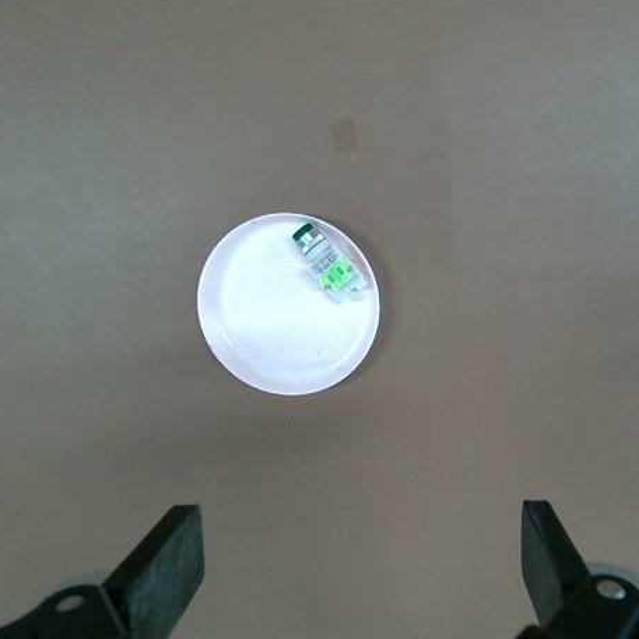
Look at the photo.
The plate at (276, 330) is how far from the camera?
Around 564mm.
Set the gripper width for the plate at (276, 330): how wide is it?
I'd put it at 186mm.
